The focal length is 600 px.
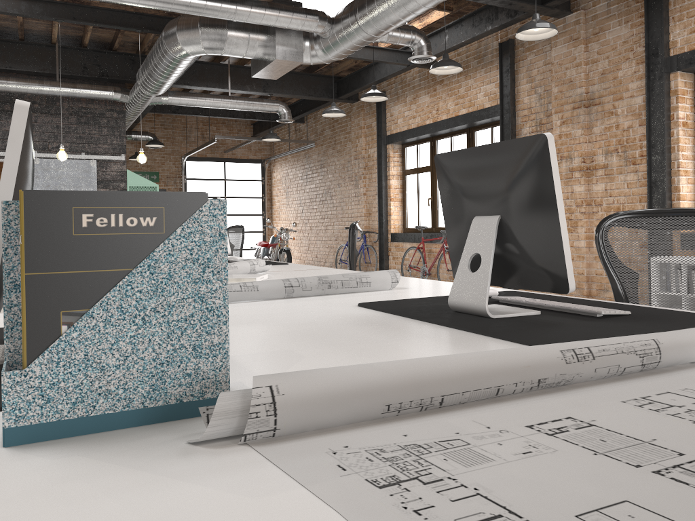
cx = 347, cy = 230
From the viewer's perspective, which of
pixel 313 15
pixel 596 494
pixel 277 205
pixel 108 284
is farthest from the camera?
pixel 277 205

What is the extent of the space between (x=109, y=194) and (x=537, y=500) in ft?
2.00

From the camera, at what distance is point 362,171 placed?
1193 centimetres

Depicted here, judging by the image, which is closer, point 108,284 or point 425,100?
point 108,284

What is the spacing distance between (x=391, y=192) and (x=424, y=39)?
4364mm

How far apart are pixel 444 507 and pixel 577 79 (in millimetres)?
7426

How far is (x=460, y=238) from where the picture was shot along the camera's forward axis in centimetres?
186

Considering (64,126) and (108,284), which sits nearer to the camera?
(108,284)

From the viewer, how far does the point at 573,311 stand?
1.68m

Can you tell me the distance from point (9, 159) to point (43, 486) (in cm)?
62

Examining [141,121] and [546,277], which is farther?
[141,121]

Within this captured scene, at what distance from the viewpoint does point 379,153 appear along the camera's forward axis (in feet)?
37.3

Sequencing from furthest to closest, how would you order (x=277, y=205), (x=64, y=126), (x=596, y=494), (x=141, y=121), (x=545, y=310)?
(x=277, y=205)
(x=141, y=121)
(x=64, y=126)
(x=545, y=310)
(x=596, y=494)

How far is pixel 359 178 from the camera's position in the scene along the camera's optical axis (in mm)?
12063

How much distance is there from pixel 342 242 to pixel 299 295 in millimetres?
10661

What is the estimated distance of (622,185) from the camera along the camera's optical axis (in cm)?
670

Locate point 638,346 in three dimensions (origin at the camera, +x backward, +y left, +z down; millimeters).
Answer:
(-1018, -492, 198)

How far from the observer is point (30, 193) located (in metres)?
0.74

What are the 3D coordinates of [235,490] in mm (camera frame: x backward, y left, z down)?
(-592, 110, 257)

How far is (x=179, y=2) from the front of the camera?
5.76 m

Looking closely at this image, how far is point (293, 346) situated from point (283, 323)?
324mm

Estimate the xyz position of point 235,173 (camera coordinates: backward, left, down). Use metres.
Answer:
(-16.40, 3.05, -1.55)

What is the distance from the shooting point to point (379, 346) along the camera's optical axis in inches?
51.1
